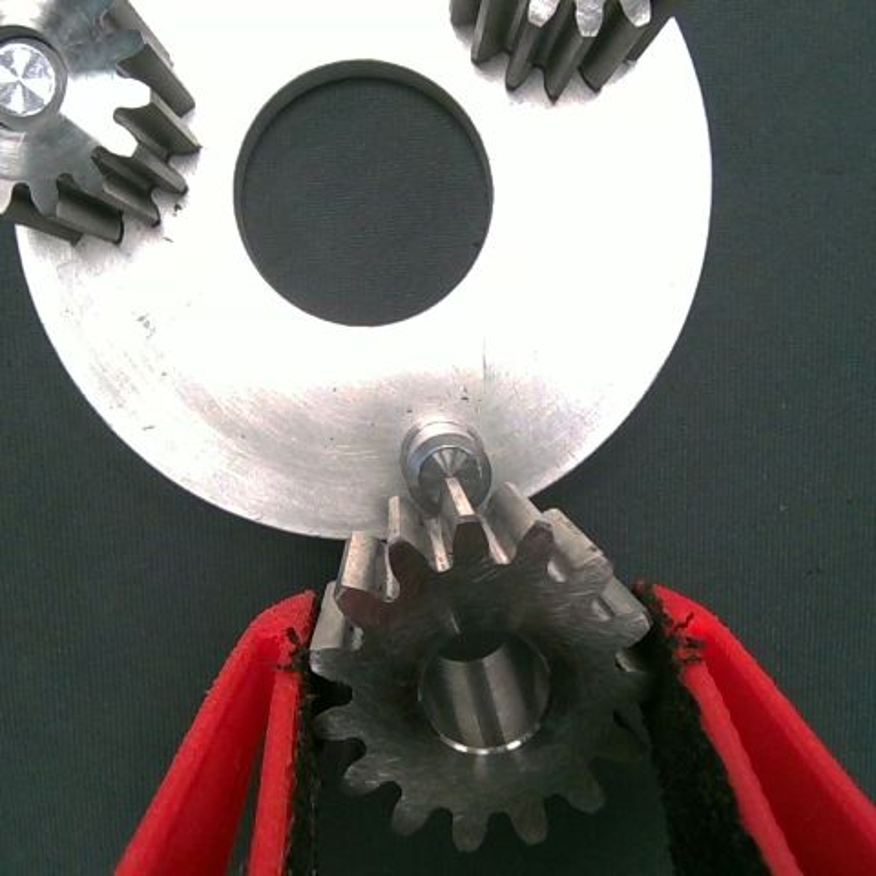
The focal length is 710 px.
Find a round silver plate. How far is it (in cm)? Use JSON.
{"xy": [265, 406], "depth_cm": 13.9}
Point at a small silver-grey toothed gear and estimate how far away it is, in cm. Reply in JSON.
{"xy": [475, 630], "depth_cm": 8.1}
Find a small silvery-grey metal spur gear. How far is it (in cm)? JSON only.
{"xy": [50, 101], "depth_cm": 10.6}
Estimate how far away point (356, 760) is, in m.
0.09
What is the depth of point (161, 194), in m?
0.13
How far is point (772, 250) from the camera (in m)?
0.14
